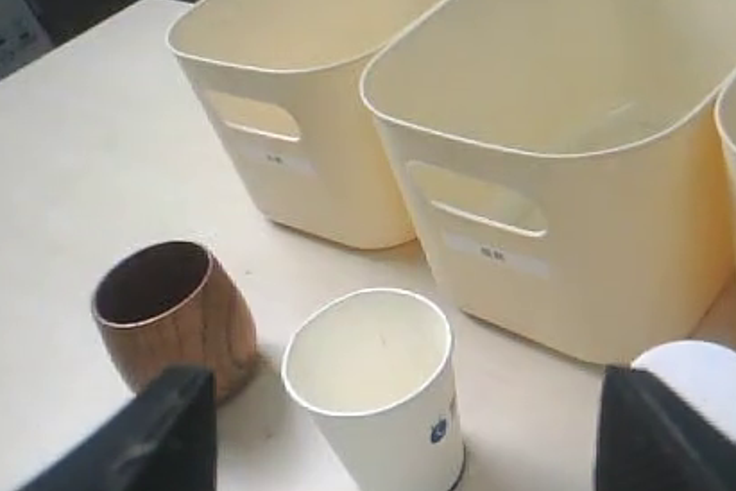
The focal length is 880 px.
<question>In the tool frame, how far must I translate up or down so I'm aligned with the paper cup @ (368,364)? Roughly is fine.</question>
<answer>down 16 cm</answer>
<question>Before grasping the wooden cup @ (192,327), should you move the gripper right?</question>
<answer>no</answer>
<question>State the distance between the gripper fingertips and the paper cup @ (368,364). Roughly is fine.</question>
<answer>31 cm</answer>
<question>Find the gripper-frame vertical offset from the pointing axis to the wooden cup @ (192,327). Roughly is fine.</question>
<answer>down 15 cm</answer>
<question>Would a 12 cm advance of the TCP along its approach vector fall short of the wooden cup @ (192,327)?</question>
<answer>yes</answer>
